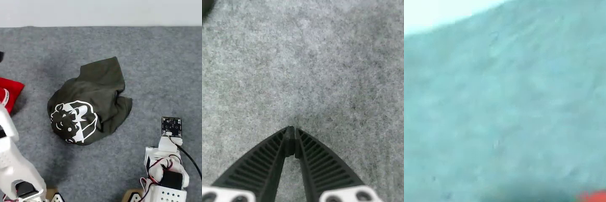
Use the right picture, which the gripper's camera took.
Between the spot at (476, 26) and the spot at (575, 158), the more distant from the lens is the spot at (476, 26).
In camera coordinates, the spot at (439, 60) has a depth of 47.5 cm.
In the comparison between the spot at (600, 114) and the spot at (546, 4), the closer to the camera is the spot at (600, 114).
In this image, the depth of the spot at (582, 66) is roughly 38.4 cm.
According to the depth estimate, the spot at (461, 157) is 42.0 cm from the camera.
